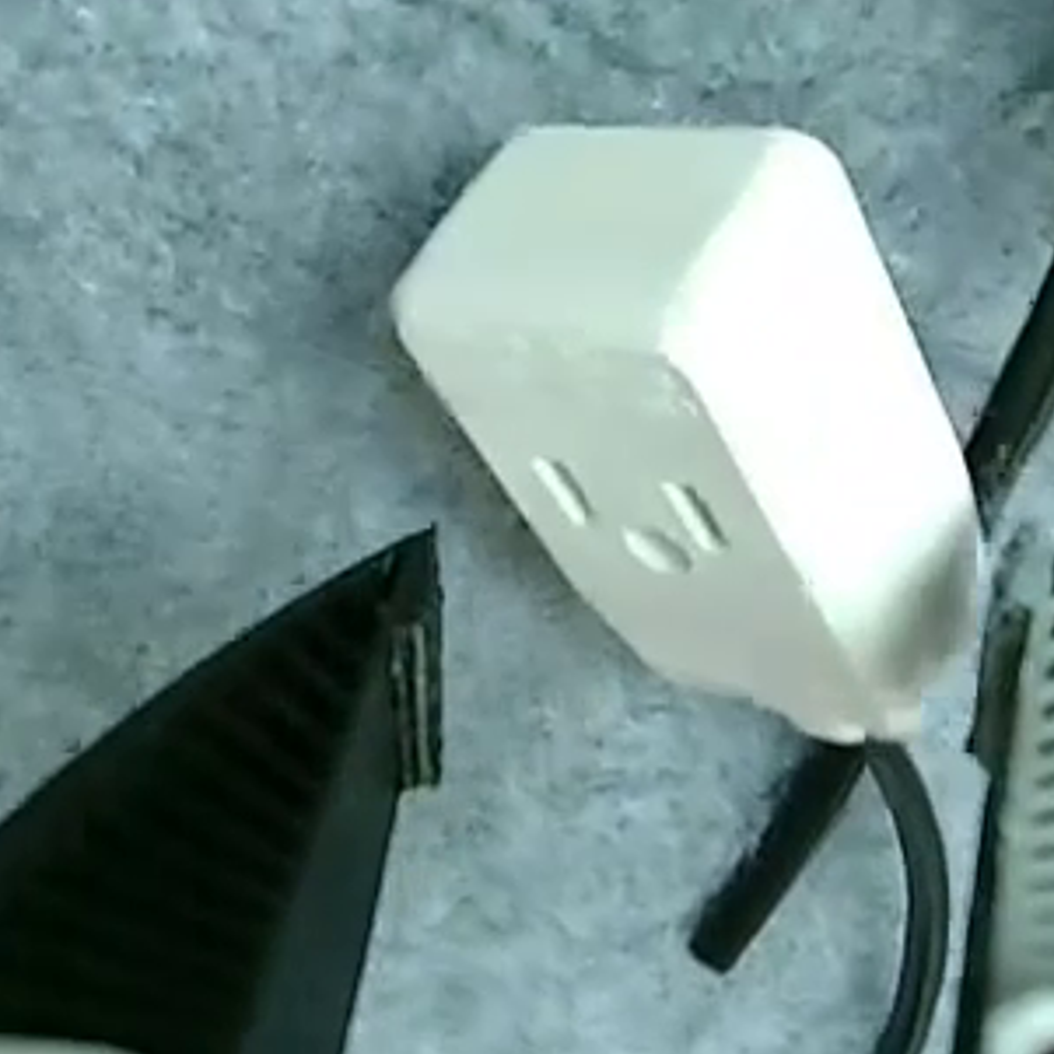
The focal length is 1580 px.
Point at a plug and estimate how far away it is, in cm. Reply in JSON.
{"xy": [656, 323], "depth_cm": 10.0}
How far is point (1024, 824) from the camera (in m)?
0.09
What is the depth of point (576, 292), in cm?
10.5
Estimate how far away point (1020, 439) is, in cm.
13.3
